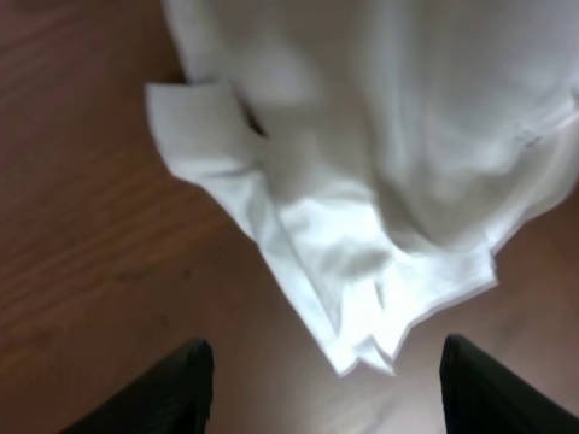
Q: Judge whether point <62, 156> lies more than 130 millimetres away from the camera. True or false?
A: true
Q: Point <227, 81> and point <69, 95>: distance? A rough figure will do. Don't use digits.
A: one hundred thirty millimetres
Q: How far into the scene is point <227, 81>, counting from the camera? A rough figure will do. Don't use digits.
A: three hundred two millimetres
